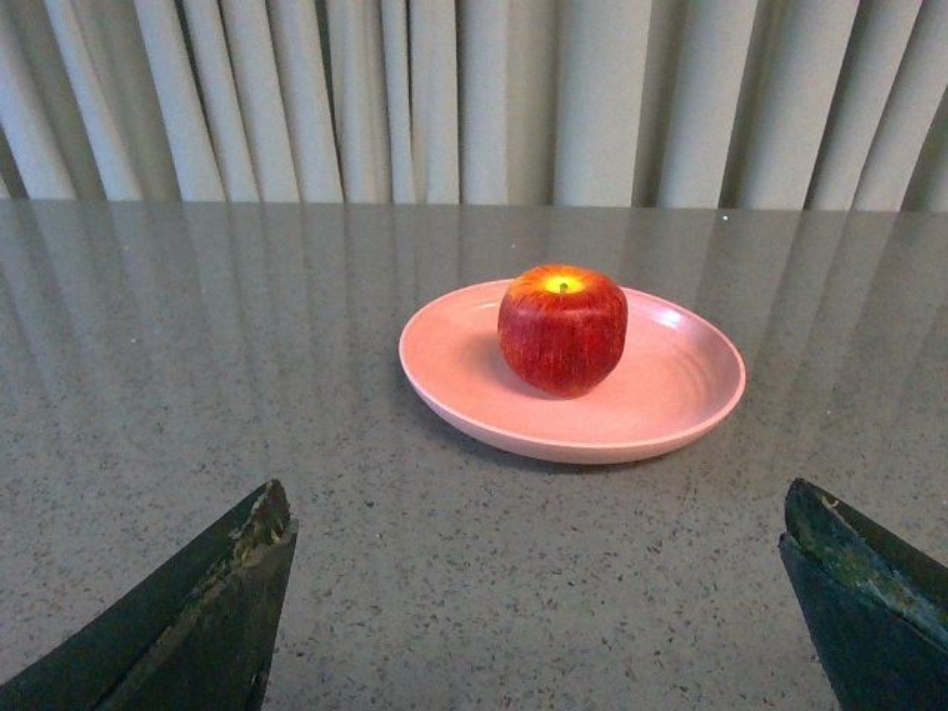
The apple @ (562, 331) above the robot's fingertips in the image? Yes.
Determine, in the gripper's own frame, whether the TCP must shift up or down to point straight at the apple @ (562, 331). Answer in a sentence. For pointing at the apple @ (562, 331), the required vertical shift in the tool frame is down.
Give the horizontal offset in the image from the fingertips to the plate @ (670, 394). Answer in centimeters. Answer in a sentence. The side-to-side move that centers the gripper on the plate @ (670, 394) is 10.5 centimeters to the right.
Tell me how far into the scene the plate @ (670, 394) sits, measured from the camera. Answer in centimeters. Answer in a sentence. In camera coordinates, the plate @ (670, 394) has a depth of 34.0 centimeters.
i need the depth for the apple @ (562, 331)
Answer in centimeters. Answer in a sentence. The apple @ (562, 331) has a depth from the camera of 30.0 centimeters.
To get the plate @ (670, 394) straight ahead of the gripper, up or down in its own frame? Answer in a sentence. For pointing at the plate @ (670, 394), the required vertical shift in gripper coordinates is down.
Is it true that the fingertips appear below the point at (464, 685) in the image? No.
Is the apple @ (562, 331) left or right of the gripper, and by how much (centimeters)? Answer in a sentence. For the fingers to line up with the apple @ (562, 331), the hand should shift 3.6 centimeters to the right.
